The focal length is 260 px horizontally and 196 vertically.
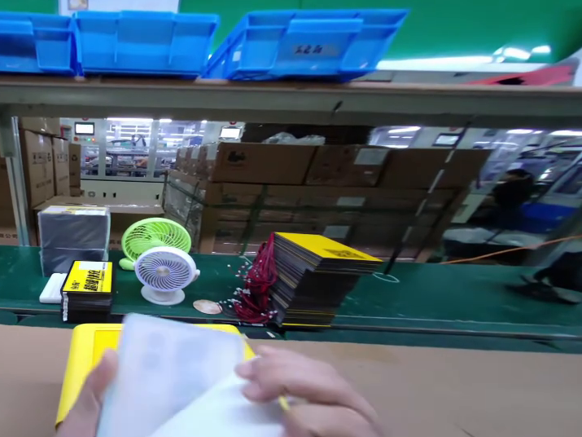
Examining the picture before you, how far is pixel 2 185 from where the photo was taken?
24.42 inches

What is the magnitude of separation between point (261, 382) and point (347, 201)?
126.7 cm

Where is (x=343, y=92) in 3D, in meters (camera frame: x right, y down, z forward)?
(0.083, -0.321, 0.677)

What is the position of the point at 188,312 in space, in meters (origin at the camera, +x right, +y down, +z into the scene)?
(-0.201, 0.304, 0.617)

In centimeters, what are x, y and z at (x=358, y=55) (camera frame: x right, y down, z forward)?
(9.1, -35.2, 59.3)

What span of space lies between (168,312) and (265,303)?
0.795 feet

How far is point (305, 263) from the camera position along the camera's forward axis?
25.41 inches

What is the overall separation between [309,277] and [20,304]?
67.6 cm

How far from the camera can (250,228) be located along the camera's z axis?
1218mm

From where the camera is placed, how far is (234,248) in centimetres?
121.1

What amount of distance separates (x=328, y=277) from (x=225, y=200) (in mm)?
576

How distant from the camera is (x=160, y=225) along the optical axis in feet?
2.452

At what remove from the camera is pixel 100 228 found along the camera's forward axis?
576 millimetres

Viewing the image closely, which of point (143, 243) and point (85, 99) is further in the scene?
point (143, 243)

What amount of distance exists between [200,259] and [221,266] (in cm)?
8.4

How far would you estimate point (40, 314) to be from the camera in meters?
0.408

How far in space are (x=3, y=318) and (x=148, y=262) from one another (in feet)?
1.305

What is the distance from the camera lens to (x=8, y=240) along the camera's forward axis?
2.262ft

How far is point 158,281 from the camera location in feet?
1.901
